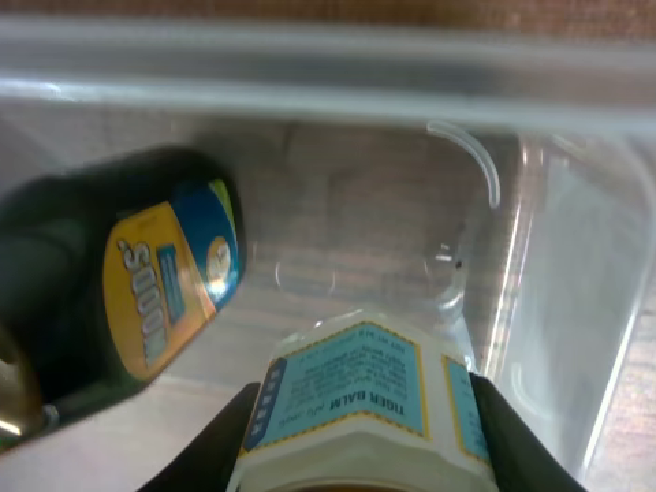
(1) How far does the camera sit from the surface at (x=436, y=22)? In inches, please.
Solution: Around 4.6 in.
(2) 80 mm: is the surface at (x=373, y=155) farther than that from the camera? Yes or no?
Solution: yes
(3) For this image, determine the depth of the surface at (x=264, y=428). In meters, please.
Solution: The depth is 0.075 m.
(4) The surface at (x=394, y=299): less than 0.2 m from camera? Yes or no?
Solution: yes
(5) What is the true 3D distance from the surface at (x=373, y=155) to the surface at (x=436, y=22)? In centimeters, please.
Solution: About 3.9 cm.
